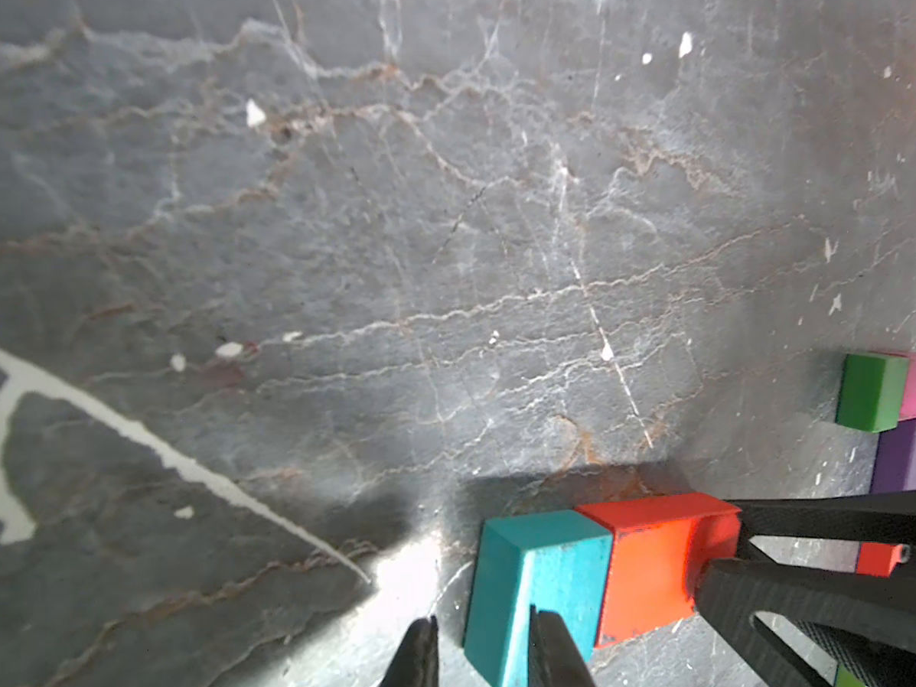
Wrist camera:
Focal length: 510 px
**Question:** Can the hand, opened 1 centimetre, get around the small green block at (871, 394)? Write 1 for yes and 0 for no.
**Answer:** 0

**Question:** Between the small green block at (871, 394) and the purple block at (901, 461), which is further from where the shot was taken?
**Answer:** The purple block

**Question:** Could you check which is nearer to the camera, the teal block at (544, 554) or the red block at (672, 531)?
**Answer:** The teal block

